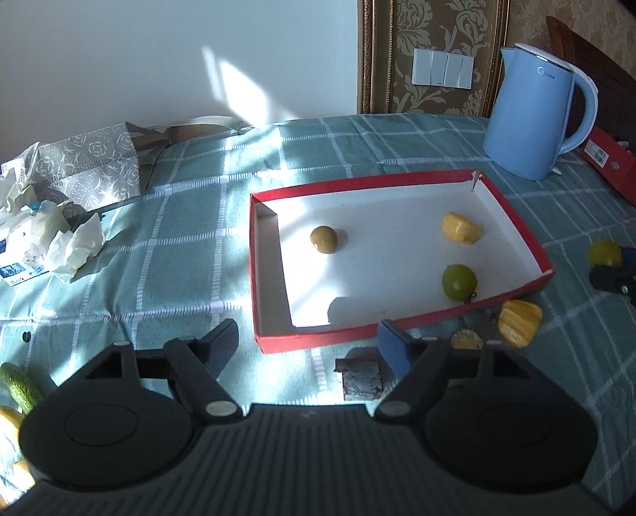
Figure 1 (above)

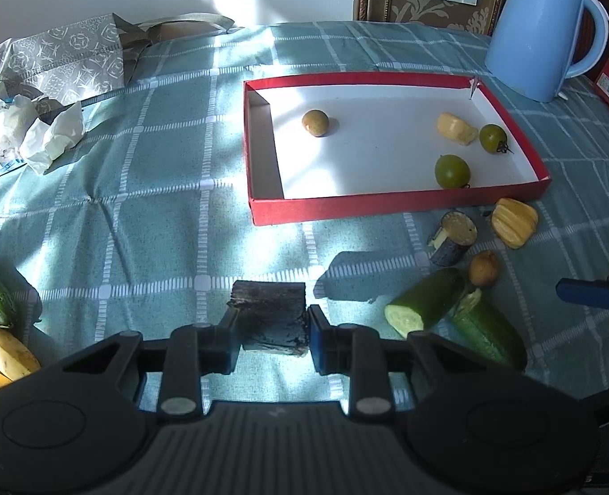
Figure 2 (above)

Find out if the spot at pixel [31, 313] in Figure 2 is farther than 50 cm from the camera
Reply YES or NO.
NO
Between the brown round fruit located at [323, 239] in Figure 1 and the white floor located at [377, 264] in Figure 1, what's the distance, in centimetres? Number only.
6.1
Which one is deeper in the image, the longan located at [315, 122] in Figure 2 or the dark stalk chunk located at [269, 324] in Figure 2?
longan
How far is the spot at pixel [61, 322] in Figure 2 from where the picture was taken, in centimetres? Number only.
22.1
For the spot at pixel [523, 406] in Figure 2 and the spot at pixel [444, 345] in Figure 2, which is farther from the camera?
spot at pixel [444, 345] in Figure 2
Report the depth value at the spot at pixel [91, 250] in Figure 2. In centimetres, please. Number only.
25.9
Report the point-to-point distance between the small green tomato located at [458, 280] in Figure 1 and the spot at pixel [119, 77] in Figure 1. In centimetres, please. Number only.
76.2
